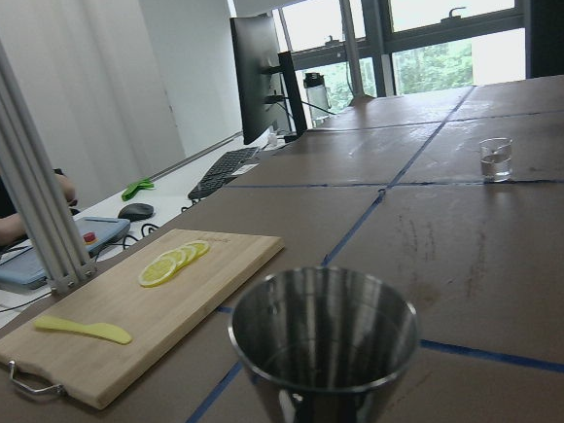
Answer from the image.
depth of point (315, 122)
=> 151.5 cm.
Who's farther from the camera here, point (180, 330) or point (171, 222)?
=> Point (171, 222).
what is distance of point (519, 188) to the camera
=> 66.6 cm.
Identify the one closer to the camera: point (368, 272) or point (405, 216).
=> Point (368, 272).
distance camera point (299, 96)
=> 144.1 cm.
